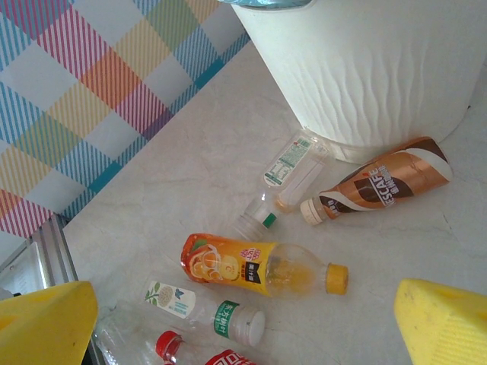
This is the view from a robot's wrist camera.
To help someone find the small green-labelled bottle at pixel (202, 308), should I tell them to look left of the brown coffee bottle at pixel (380, 186) in the image?
Yes
An arm moving in from the image's left side grabs the first object it reaches horizontally. Which is it, the orange juice bottle at pixel (259, 270) or the brown coffee bottle at pixel (380, 186)?
The orange juice bottle
